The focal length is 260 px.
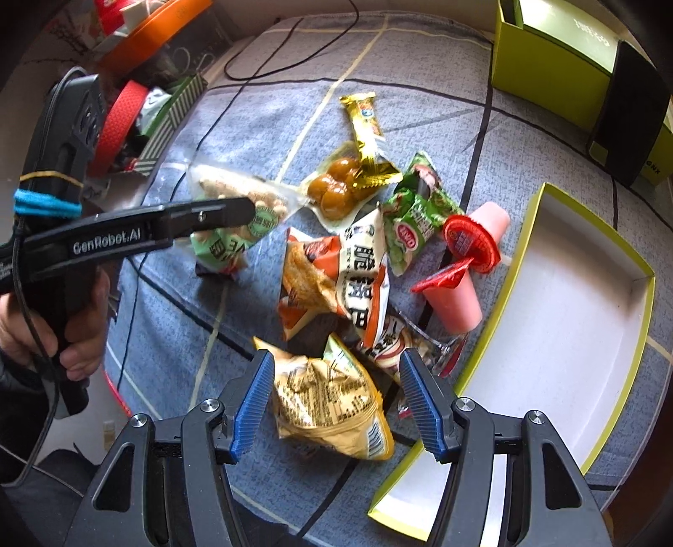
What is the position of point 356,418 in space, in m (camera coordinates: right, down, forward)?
(0.012, 0.075, 0.133)

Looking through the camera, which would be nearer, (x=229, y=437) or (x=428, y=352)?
(x=229, y=437)

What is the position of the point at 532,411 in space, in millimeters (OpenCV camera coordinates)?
(68, 43, 62)

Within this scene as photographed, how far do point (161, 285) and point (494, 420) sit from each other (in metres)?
0.332

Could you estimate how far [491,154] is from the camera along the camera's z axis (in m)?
0.179

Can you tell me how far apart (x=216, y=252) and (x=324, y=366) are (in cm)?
10.1

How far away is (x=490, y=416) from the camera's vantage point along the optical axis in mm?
65

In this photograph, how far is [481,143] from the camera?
0.598ft

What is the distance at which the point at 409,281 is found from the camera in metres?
0.187

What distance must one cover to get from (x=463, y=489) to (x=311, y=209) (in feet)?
0.677

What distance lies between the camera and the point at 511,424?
0.211ft

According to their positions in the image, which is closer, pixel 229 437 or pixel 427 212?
pixel 229 437

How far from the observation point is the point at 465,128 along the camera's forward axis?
0.616 feet

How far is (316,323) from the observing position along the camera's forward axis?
0.201m

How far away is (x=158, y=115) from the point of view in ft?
0.991

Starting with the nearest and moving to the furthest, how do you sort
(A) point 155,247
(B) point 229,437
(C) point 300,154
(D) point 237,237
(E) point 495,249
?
(B) point 229,437, (A) point 155,247, (E) point 495,249, (D) point 237,237, (C) point 300,154

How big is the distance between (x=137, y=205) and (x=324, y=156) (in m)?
0.342

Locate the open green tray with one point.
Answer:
(581, 303)

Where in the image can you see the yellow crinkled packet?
(332,404)
